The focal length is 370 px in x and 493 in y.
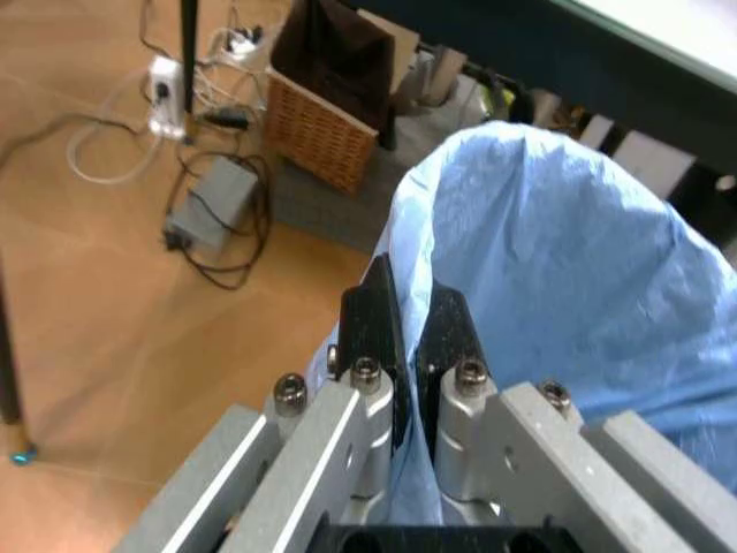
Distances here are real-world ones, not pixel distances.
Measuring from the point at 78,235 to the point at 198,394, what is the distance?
1.422 feet

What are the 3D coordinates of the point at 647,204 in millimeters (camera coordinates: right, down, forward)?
(139, -26, 181)

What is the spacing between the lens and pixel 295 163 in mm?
1037

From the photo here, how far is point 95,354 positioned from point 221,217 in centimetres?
36.6

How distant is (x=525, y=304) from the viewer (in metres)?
0.21

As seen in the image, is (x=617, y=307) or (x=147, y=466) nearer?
(x=617, y=307)

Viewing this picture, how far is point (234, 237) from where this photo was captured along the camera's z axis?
1005mm

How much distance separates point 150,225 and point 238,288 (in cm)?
26.5

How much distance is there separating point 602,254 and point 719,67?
12.2 centimetres

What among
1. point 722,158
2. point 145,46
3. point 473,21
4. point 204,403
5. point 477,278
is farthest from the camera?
point 145,46

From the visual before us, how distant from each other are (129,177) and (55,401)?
49.1 centimetres

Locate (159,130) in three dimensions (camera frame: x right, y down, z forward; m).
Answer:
(-0.615, -0.326, 1.103)

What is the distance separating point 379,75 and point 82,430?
985 mm

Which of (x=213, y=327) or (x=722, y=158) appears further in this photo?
(x=213, y=327)

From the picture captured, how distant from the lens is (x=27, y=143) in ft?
3.15

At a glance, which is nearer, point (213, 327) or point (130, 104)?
point (213, 327)

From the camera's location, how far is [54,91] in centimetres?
107.8

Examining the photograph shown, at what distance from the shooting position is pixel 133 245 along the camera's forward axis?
2.971 ft

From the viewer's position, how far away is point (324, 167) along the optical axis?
103.5cm

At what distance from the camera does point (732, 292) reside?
0.571 feet

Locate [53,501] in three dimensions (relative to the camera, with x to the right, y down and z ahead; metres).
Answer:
(-0.527, 0.286, 0.621)

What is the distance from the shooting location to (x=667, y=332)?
0.19 m

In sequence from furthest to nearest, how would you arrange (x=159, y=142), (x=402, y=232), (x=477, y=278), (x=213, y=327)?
1. (x=159, y=142)
2. (x=213, y=327)
3. (x=477, y=278)
4. (x=402, y=232)
